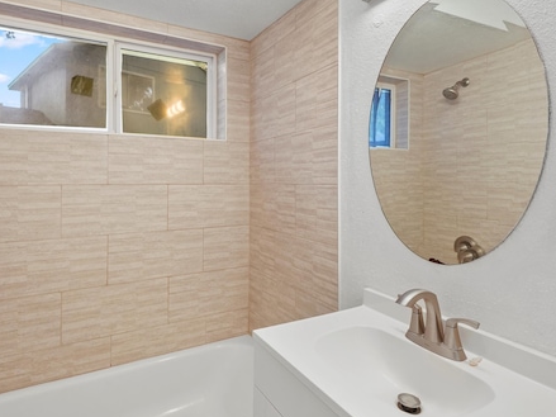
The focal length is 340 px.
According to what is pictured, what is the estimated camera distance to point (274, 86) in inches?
74.8

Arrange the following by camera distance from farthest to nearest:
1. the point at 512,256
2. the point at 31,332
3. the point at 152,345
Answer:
the point at 152,345
the point at 31,332
the point at 512,256

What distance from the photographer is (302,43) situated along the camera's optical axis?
1693 mm

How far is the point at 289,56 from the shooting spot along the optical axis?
1773 millimetres

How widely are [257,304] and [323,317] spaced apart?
36.1 inches

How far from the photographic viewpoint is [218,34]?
6.61 feet

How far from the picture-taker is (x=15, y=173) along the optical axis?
149cm

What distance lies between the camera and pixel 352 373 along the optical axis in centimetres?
111

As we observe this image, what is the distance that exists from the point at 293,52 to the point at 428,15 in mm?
739

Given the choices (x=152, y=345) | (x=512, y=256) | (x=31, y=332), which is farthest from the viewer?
(x=152, y=345)

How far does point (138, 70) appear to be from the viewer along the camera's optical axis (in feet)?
6.29

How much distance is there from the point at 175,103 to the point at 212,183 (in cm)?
55

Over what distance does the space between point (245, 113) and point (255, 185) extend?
0.46 meters

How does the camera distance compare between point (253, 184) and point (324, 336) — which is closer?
point (324, 336)

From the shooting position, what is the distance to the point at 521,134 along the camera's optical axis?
956mm

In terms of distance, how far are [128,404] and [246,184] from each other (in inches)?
54.3

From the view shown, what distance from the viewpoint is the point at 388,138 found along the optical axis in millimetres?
1324

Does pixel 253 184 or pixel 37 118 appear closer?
pixel 37 118

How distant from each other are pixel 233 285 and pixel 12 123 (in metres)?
1.50

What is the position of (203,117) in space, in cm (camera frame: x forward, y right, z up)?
(214, -49, 59)

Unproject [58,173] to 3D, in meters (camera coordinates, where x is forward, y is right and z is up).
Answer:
(1.59, -1.08, 0.17)

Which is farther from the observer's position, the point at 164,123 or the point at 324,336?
the point at 164,123

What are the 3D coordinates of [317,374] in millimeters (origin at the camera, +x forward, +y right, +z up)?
(913, 97, -429)
